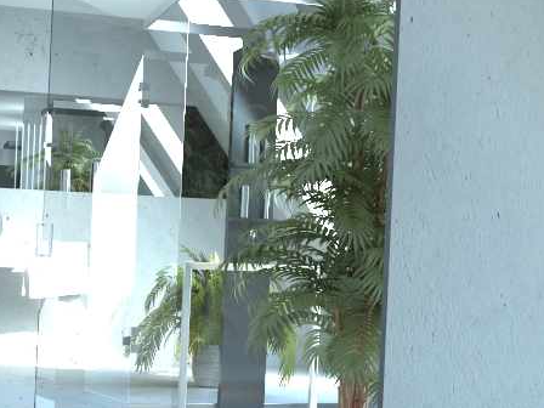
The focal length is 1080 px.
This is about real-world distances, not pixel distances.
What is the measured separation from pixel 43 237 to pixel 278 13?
76 cm

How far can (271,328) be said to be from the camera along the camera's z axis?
2.54 meters

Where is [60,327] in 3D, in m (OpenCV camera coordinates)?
(-0.47, 0.28, 2.38)

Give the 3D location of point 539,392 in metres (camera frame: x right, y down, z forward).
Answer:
(0.67, 0.48, 2.74)

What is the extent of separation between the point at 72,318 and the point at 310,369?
583 mm

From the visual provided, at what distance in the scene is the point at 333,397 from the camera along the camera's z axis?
2.58 m

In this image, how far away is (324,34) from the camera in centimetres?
258

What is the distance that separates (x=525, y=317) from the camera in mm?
2727

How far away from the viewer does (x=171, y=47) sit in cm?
247

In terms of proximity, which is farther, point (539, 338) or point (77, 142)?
point (539, 338)

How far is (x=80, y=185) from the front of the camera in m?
2.40

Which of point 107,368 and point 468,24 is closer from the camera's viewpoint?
point 107,368

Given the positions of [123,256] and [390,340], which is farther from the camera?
[390,340]

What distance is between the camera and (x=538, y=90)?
2743mm

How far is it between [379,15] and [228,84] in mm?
420

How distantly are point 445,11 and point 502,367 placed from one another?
893mm

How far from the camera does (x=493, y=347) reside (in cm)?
270

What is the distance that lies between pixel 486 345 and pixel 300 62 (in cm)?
84

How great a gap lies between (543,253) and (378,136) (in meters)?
0.53

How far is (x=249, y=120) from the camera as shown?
2.52m

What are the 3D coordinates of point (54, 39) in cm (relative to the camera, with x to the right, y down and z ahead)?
(-49, -37, 239)
